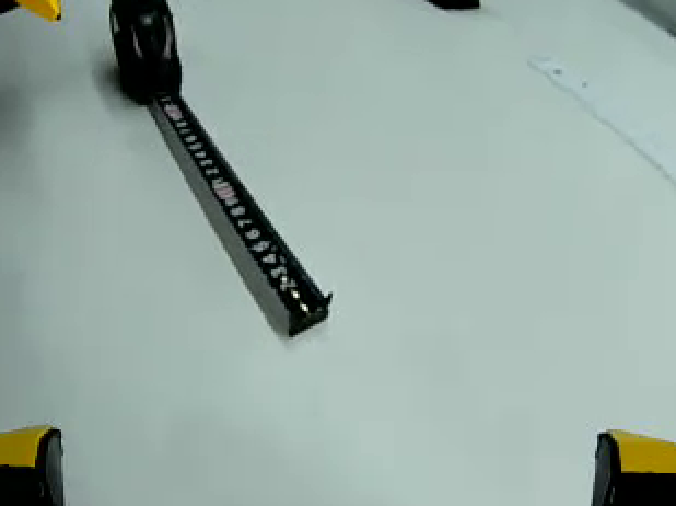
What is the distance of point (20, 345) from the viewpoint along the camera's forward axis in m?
0.206

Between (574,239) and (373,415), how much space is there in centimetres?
19.1

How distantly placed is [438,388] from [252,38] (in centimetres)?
35.6

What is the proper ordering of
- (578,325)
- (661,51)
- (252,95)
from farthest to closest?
(661,51) → (252,95) → (578,325)

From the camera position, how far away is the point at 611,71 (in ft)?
1.563

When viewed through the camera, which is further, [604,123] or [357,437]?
[604,123]

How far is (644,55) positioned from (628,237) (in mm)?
431

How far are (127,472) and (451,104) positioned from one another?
356mm

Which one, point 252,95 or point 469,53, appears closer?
point 252,95

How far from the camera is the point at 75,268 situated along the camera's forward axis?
241 mm

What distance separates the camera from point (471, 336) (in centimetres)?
24.6

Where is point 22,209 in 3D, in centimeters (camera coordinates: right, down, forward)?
(-21.2, -2.4, 26.0)

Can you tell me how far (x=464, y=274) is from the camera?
0.270 m

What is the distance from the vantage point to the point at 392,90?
0.376 m

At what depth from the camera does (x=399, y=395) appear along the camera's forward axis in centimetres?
22.2

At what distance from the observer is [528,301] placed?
264 millimetres

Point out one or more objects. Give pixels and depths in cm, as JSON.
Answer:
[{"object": "case", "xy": [141, 33], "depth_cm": 30.8}]

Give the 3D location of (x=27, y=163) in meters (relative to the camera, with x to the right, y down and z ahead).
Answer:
(-0.232, -0.062, 0.286)
